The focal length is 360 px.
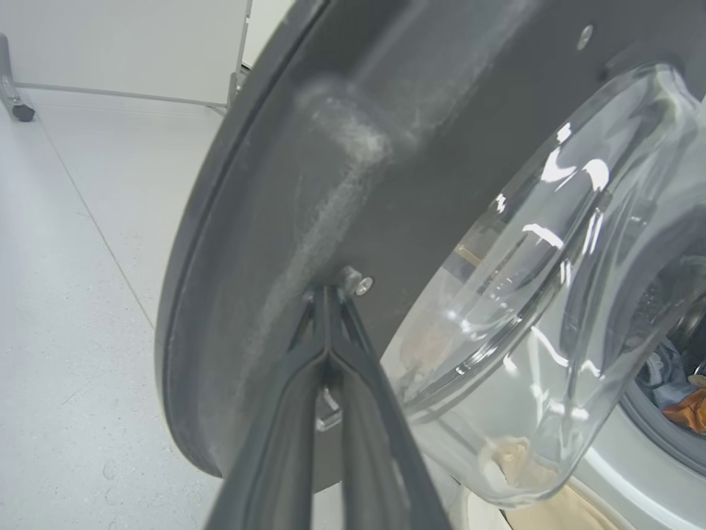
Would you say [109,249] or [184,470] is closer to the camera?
[184,470]

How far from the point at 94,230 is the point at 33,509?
601 mm

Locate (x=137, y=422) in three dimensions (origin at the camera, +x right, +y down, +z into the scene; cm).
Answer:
(-32.4, 23.7, 52.5)

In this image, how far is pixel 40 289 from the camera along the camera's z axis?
63.5 cm

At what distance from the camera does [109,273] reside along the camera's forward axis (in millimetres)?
729

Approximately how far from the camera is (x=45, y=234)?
0.745 metres

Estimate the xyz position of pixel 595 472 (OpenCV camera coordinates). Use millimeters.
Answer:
(315, 270, 470)

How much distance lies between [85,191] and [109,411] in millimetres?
667

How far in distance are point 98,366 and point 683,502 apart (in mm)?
832

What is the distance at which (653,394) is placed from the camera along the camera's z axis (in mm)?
471

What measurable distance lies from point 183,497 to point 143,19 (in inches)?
62.89

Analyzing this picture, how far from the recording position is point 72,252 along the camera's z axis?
0.732m

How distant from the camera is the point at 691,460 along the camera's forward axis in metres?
0.409

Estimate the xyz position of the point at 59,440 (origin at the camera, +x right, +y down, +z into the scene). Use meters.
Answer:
(-0.400, 0.241, 0.464)

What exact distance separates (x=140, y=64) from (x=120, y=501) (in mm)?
1549

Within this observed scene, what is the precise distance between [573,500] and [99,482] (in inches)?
24.41

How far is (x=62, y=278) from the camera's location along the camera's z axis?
0.672m

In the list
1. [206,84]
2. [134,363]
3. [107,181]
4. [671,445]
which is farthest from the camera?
[206,84]

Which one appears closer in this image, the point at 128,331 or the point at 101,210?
the point at 128,331

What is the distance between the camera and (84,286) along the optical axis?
2.229 feet

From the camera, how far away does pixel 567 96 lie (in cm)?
11.4

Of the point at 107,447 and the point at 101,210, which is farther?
the point at 101,210

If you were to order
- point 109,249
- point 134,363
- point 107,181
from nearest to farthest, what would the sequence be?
point 134,363, point 109,249, point 107,181
